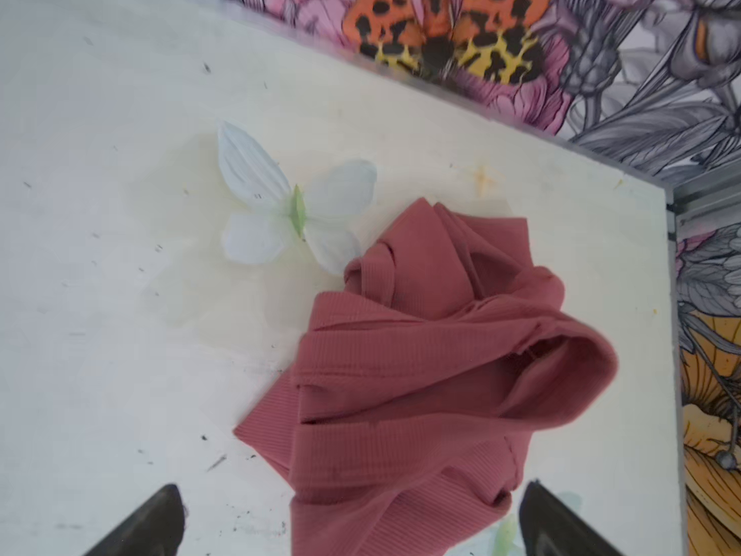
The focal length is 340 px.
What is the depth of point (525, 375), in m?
0.146
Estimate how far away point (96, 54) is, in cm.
19.9
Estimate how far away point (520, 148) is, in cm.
27.9
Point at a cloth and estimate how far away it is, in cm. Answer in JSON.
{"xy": [425, 365], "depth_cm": 13.7}
